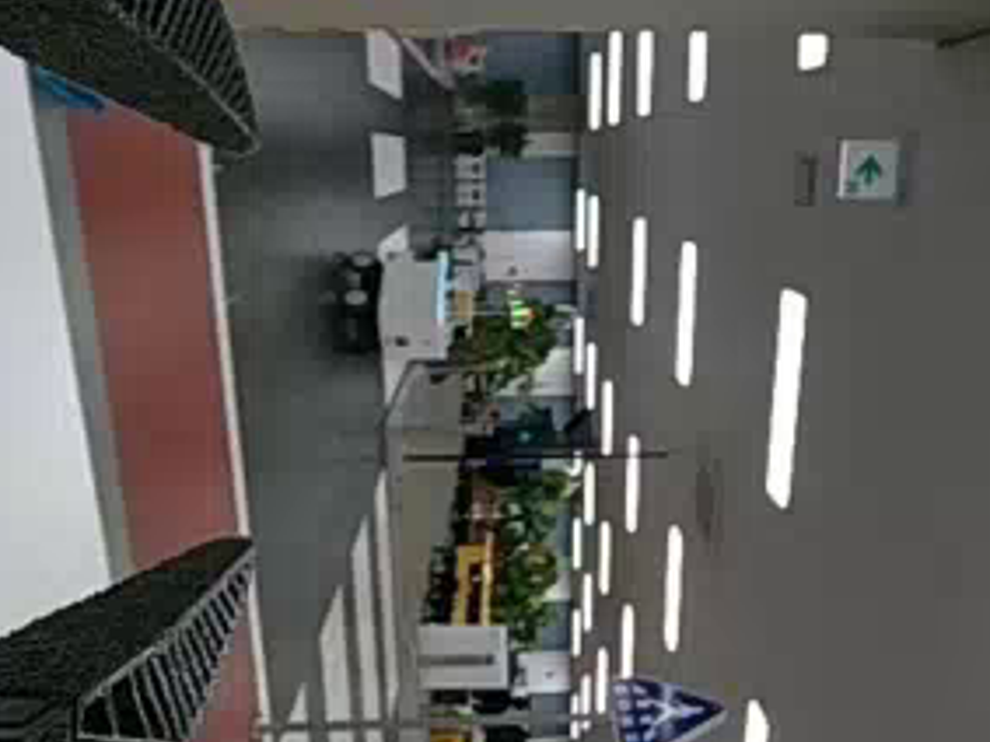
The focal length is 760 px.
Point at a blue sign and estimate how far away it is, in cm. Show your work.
Position in the image: (666, 715)
Edges: (613, 721), (722, 721)
Span in pixels = 722 - 613 = 109 px
Actual span ~ 45.5 cm
Depth = focal length * actual span / span in pixels = 760 * 45.5 / 109 = 317.2 cm
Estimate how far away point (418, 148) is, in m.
9.753
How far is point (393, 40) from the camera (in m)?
7.865
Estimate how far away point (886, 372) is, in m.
3.222
